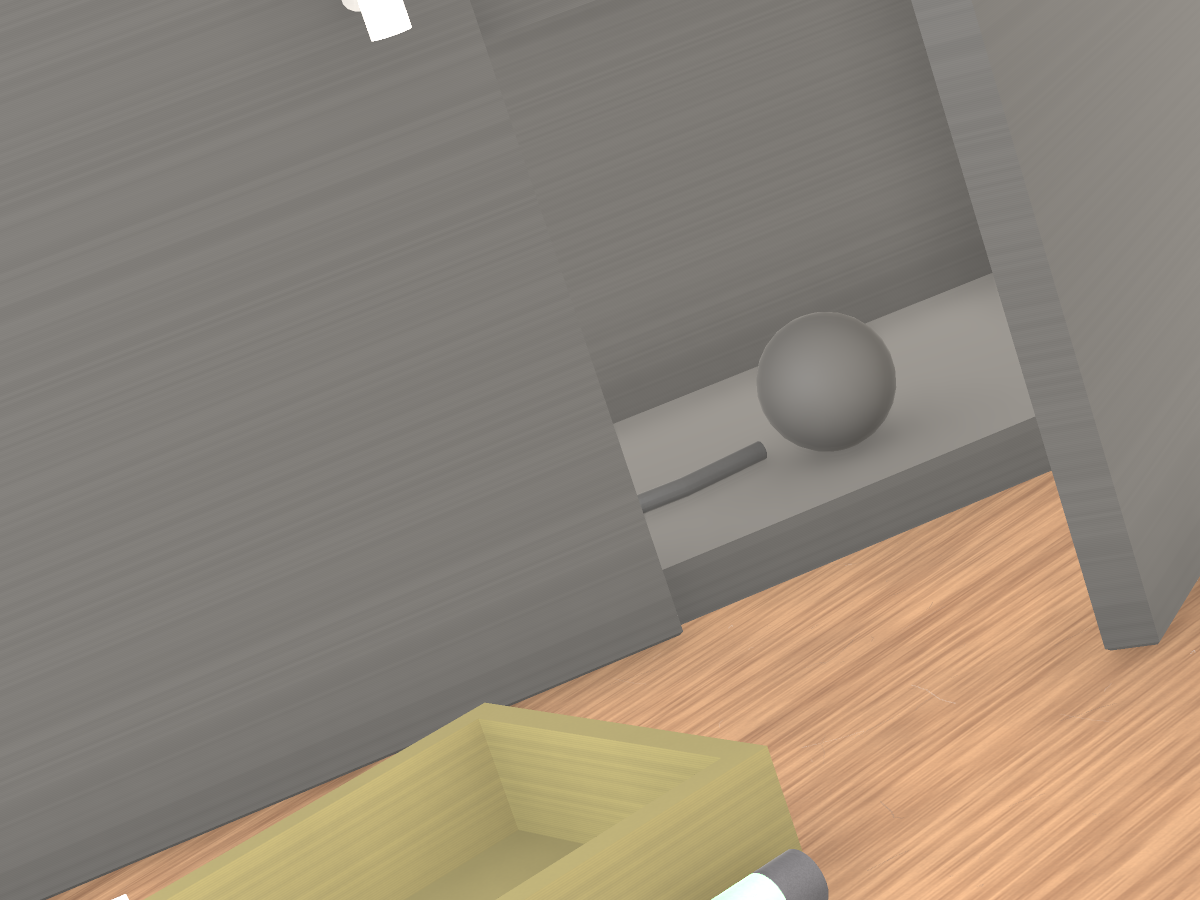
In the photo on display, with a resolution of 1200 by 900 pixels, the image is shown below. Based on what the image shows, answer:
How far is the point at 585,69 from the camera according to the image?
982mm

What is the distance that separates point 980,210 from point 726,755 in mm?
144

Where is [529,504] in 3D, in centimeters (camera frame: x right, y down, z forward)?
(-2.0, 1.5, 79.3)

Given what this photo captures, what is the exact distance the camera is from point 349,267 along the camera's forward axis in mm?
768

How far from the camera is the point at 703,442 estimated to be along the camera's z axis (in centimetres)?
94.2

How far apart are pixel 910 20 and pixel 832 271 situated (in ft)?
0.304

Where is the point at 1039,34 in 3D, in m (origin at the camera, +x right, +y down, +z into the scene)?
(0.105, -0.099, 0.684)

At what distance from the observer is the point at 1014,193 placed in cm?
66.2

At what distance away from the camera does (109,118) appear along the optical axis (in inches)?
29.30

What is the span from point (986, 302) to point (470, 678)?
0.288 metres

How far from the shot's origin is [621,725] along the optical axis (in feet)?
2.172

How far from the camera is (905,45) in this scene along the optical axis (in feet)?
3.322

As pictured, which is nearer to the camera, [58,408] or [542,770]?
[542,770]

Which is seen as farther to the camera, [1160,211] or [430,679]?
[430,679]

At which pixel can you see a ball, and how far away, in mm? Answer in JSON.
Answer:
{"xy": [826, 381], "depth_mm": 856}

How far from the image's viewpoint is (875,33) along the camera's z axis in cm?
100.9

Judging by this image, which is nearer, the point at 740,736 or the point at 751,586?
the point at 740,736

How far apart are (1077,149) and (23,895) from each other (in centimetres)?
34.1
